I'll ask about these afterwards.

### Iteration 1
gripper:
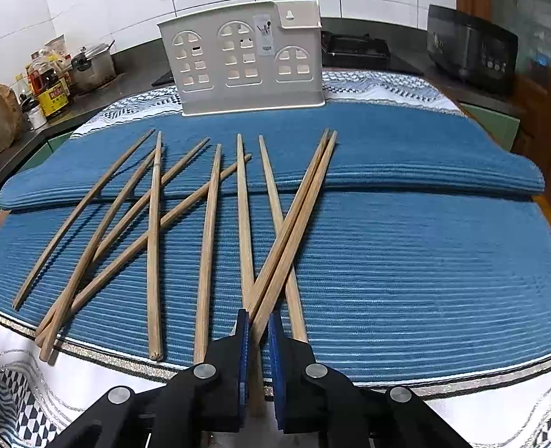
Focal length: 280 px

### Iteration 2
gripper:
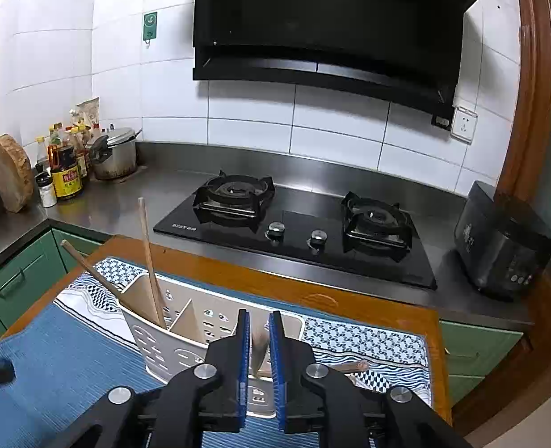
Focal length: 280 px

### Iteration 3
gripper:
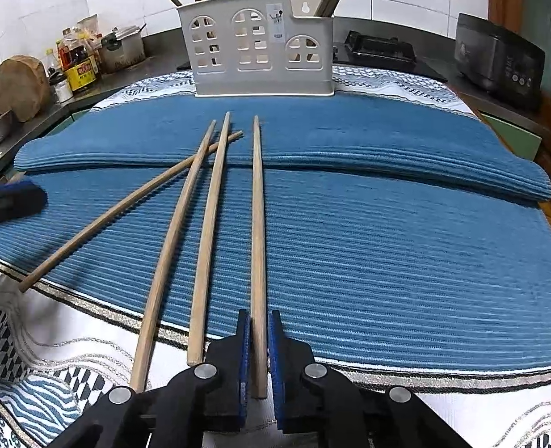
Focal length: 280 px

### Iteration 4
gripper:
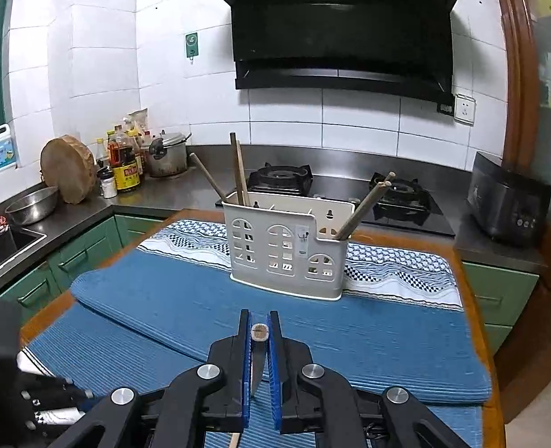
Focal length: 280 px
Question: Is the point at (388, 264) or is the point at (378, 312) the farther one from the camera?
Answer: The point at (388, 264).

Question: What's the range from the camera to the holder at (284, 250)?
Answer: Approximately 404 mm.

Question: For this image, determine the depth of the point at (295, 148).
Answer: Approximately 1176 mm.

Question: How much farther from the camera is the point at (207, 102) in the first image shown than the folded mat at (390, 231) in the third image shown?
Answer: 164 mm.

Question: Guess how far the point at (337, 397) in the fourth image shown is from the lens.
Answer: Approximately 61 mm.

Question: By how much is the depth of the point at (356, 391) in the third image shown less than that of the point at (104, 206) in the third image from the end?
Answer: 723 mm.

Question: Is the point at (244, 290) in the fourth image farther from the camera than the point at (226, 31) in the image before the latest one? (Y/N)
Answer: Y.

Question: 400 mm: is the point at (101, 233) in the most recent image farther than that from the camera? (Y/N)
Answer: Y.

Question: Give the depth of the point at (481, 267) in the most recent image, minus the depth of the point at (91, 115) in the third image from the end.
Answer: -411 mm.

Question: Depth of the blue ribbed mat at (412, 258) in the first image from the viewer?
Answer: Approximately 164 mm.

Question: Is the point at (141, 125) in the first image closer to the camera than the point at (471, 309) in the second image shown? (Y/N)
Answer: Y.

